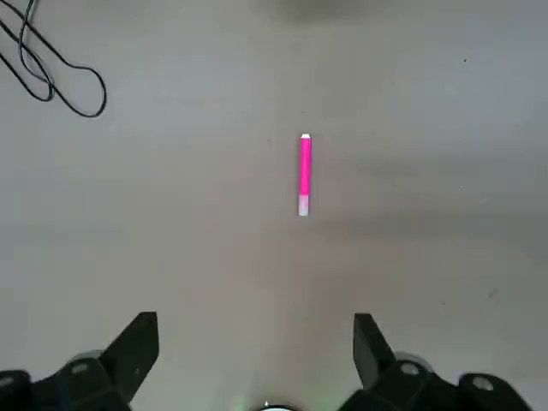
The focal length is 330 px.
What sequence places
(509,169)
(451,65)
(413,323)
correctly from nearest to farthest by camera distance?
(451,65)
(509,169)
(413,323)

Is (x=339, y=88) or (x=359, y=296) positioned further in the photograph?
(x=359, y=296)

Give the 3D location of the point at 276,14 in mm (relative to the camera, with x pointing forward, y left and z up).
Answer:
(494, -1, 293)

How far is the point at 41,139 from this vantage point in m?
0.556

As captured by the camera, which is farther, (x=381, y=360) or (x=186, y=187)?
(x=186, y=187)

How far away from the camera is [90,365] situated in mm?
98

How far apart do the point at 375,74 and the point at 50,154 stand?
1.808ft

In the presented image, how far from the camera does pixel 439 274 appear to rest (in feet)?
1.918

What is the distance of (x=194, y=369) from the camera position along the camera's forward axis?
65.6 centimetres

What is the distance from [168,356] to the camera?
65.1 cm

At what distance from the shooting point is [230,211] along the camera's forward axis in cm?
57.2

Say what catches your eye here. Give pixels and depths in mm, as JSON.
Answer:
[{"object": "pink pen", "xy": [304, 173], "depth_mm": 543}]

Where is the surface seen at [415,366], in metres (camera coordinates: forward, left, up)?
(0.095, -0.040, -0.045)

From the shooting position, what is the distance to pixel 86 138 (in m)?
0.552

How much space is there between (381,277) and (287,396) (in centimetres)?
31.1

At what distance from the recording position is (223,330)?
631 millimetres

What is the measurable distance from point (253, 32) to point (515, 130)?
0.437 meters

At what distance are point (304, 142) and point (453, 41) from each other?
26.6 cm
